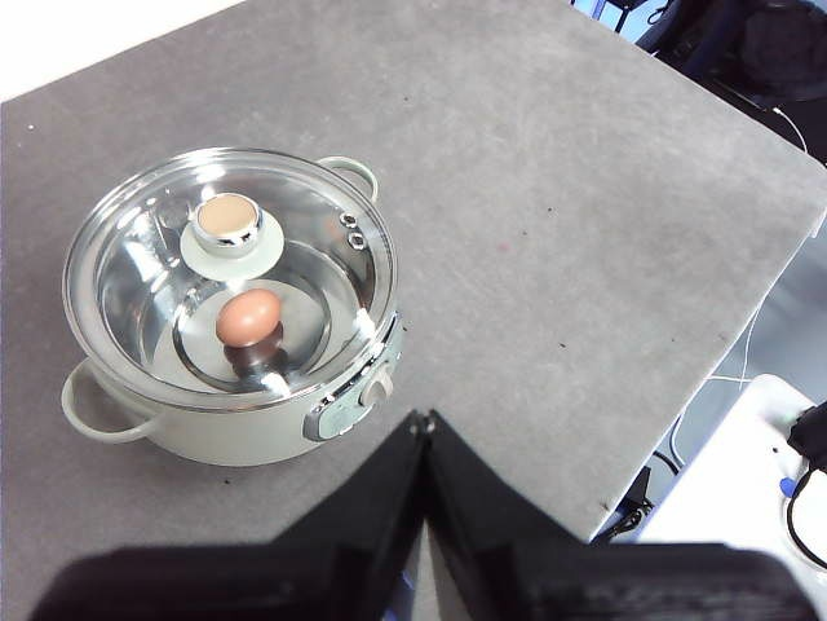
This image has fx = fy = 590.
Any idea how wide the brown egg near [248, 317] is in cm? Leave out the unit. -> 5.8
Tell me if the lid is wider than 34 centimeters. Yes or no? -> No
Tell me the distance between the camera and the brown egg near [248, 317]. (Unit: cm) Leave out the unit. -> 48.6
